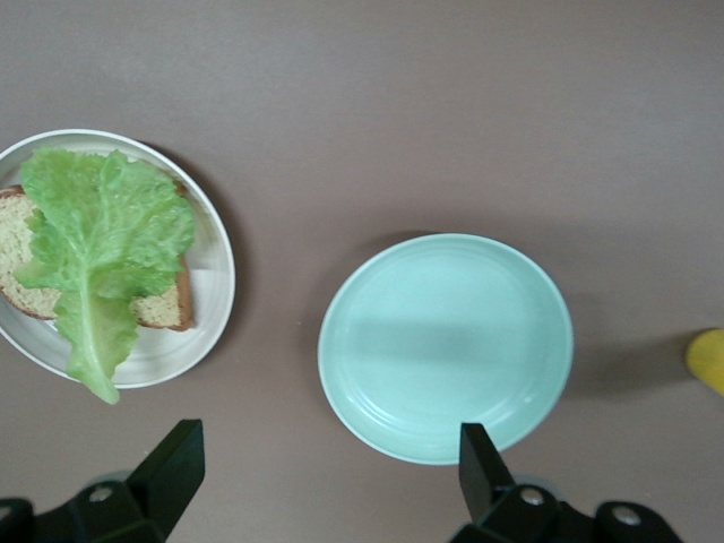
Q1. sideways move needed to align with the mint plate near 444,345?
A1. Right 7.9 centimetres.

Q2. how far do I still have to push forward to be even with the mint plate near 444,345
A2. ~20.2 centimetres.

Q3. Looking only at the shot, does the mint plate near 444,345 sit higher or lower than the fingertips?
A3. Higher.

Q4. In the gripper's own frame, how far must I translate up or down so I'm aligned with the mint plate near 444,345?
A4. Down 2.5 centimetres.

